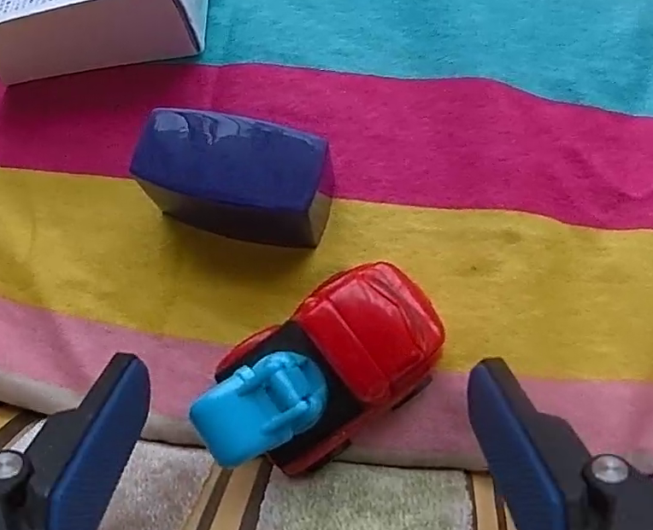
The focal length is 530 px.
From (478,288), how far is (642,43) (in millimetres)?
117

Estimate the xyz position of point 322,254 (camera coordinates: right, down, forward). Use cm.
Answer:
(-0.1, -0.3, 14.6)

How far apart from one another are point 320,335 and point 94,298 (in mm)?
74

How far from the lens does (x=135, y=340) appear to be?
0.467 ft

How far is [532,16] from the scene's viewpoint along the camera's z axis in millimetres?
161

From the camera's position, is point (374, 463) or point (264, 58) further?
point (264, 58)

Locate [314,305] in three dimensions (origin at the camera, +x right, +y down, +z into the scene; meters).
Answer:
(-0.003, 0.009, 0.118)

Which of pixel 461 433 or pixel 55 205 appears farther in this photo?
pixel 55 205

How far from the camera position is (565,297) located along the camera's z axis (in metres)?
0.14

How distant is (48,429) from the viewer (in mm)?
84

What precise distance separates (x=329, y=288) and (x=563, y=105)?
9.9 centimetres

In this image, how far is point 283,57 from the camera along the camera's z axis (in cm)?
16.1

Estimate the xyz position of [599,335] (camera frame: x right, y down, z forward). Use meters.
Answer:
(0.077, 0.021, 0.133)

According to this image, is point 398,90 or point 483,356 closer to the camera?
point 483,356

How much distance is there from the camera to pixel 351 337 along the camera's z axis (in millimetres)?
115

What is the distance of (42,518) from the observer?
66 millimetres

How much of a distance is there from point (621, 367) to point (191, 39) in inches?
6.54

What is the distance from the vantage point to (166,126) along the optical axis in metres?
0.13

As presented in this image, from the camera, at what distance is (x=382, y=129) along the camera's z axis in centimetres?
15.4

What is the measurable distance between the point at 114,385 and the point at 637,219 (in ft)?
0.49

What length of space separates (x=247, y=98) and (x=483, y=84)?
0.246ft
